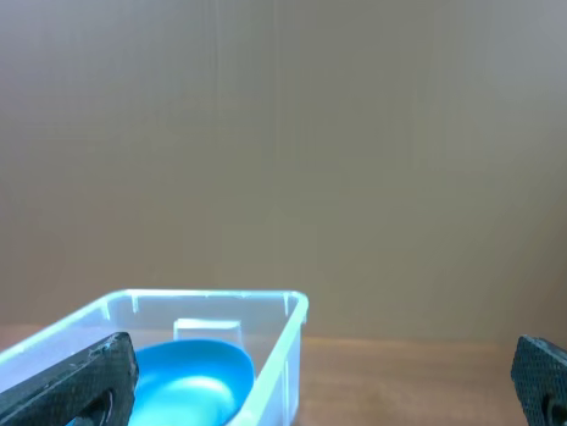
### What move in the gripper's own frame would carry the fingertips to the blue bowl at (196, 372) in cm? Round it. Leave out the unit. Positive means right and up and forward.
(-17, -31, 28)

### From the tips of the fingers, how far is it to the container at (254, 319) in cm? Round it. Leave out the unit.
42

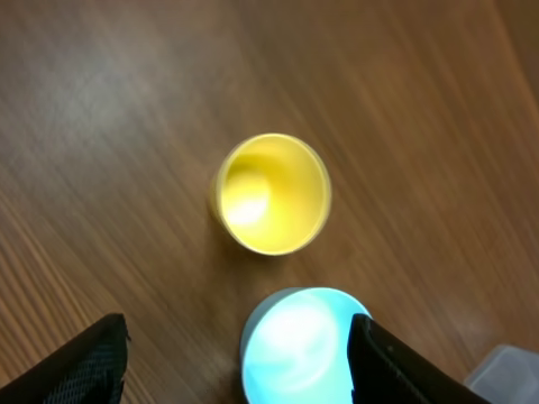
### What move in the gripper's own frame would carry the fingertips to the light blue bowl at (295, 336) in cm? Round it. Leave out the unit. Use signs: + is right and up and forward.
(5, -18, 17)

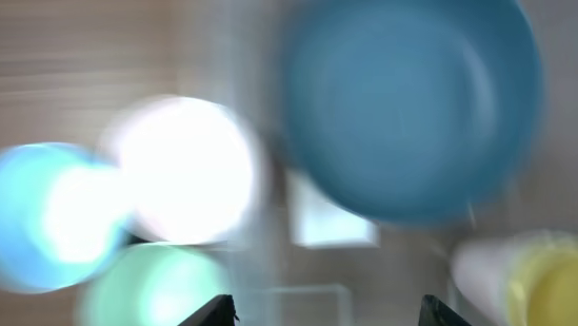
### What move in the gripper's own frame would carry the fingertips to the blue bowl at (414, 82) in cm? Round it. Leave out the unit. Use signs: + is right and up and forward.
(8, 2, 25)

